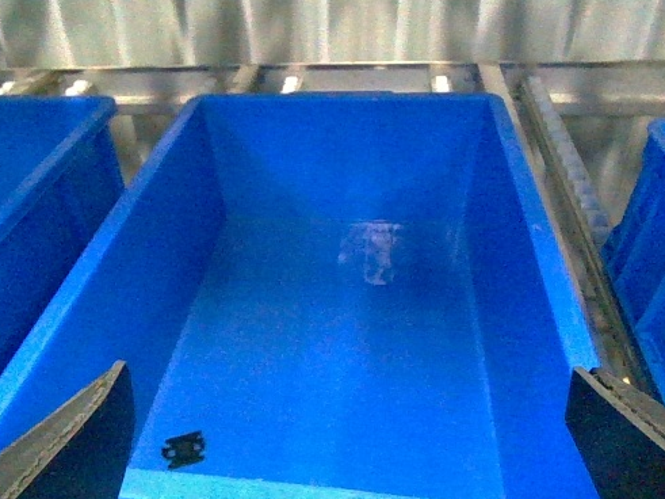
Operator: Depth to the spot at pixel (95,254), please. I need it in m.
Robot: about 0.414 meters
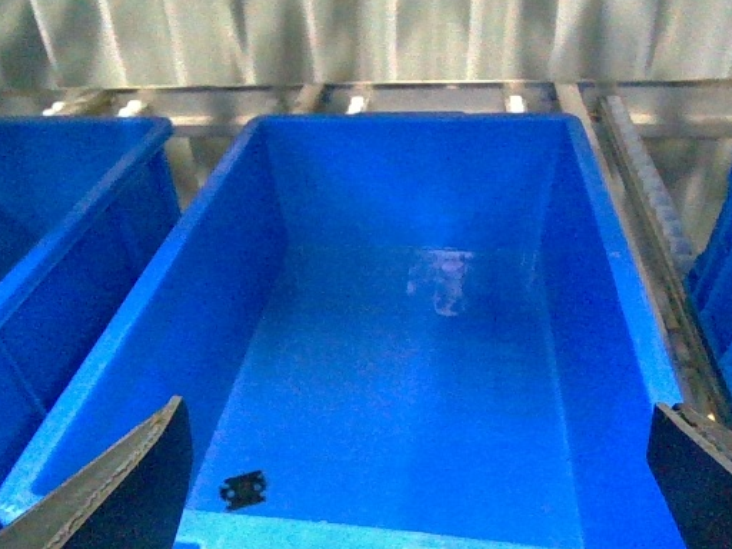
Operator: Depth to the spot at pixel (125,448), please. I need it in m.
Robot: about 0.084 meters
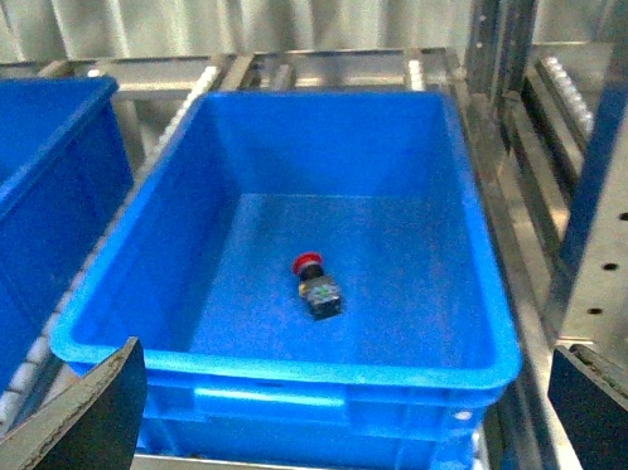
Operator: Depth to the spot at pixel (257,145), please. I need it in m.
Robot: about 0.732 meters
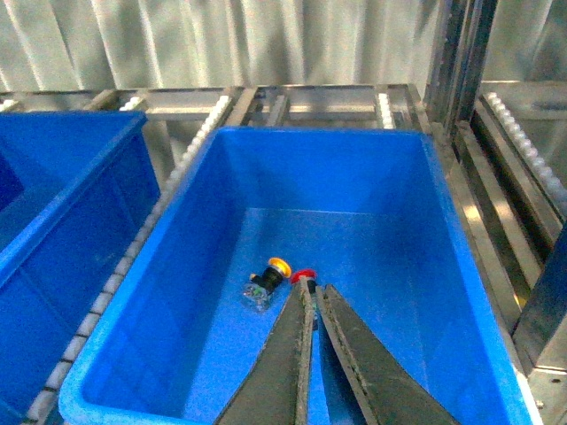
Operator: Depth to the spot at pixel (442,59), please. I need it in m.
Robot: about 0.872 meters
